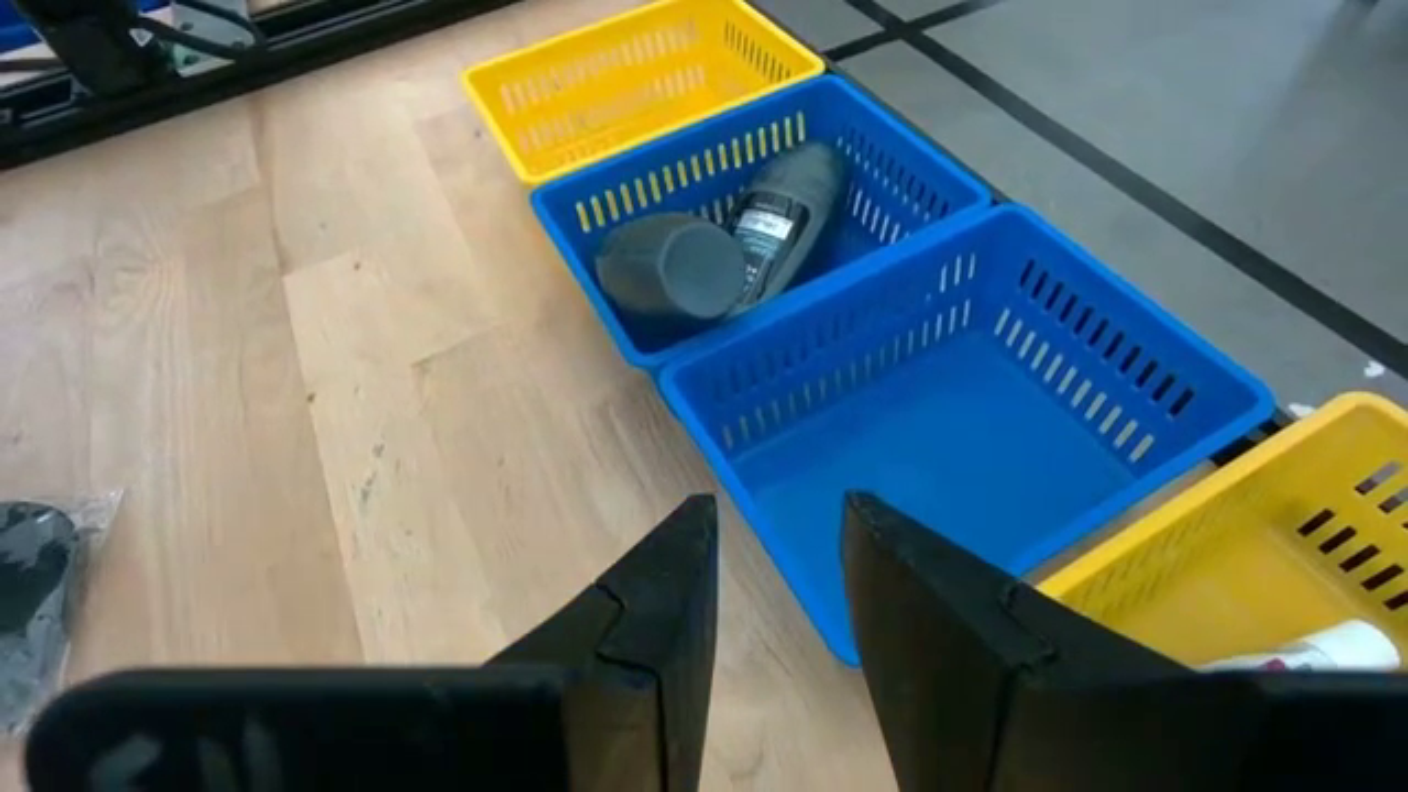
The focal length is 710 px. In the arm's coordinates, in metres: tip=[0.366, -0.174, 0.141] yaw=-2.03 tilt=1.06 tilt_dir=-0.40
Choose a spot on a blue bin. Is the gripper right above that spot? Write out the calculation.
Blue bin: at (975, 383)
Where the gripper would land: (789, 756)
Error right in the image ≈ 0.083 m
Error up in the image ≈ 0.134 m
Image right, in the arm's axes = (cos(yaw), sin(yaw)) = (cos(-2.03), sin(-2.03)) = (-0.443, -0.896)
Image up, in the arm's axes = (-sin(yaw), cos(yaw)) = (0.896, -0.443)
Move = error right * image right + error up * image up = 0.083 * (-0.443, -0.896) + 0.134 * (0.896, -0.443) = (0.083, -0.134) m
Goal = tip + move = (0.366, -0.174) + (0.083, -0.134) = (0.449, -0.308) m
Distance to move = sqrt(0.083^2 + (-0.134)^2) = 0.158 m
Lined up (within 0.02 m)? 0.158 >= 0.02, so no
